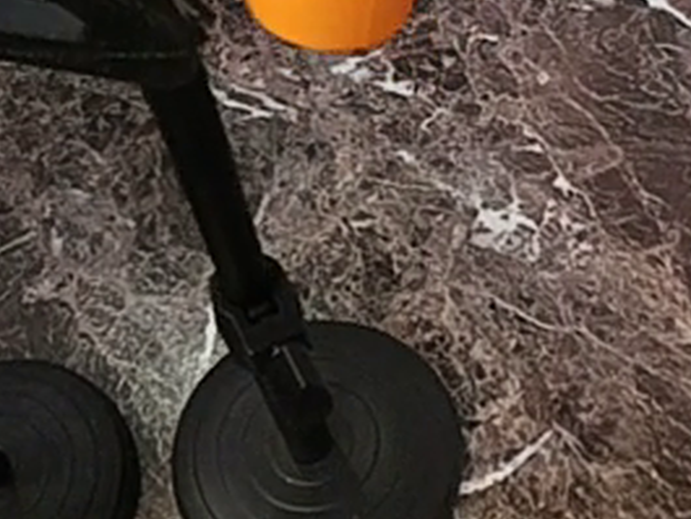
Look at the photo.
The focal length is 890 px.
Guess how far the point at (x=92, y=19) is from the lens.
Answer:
0.112 meters
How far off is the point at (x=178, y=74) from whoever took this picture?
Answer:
0.122 meters
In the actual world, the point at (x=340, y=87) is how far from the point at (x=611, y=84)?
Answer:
0.134 meters
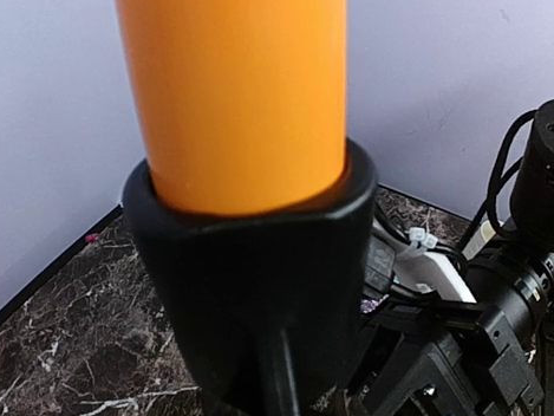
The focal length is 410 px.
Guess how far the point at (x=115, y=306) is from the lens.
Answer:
0.503 meters
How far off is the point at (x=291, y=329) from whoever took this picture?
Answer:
0.059 meters
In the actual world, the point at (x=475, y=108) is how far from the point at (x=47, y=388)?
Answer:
0.825 meters
